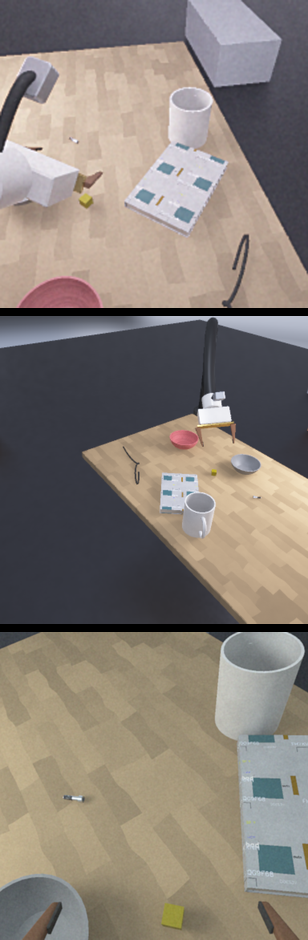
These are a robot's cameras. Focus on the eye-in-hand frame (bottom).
delta to the mug (gripper frame) = 4.0 inches to the right; 4.3 inches up; 7.7 inches forward.
fingertips → the bolt = 8.6 inches.
the book L-R distance from jaws = 5.7 inches to the right.
the block left-right relation to gripper = Right.
